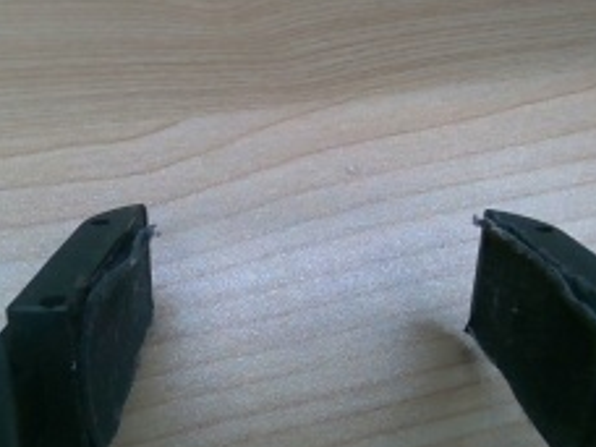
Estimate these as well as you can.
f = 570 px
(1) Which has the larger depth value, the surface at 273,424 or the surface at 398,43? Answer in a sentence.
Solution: Between the surface at 273,424 and the surface at 398,43, the greater distance from the camera belongs to the surface at 398,43.
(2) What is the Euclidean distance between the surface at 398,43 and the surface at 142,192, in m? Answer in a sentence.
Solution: The straight-line distance between the surface at 398,43 and the surface at 142,192 is 0.080 meters.
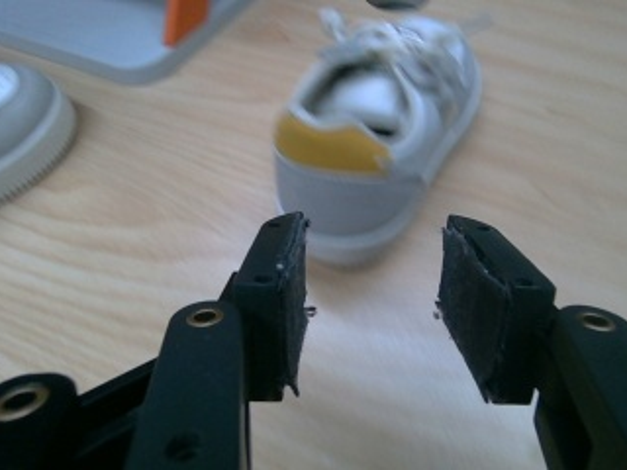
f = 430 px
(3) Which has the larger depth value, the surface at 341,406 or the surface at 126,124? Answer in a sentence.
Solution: Between the surface at 341,406 and the surface at 126,124, the greater distance from the camera belongs to the surface at 126,124.
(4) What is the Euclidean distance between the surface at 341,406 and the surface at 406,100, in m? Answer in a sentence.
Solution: The straight-line distance between the surface at 341,406 and the surface at 406,100 is 0.121 meters.
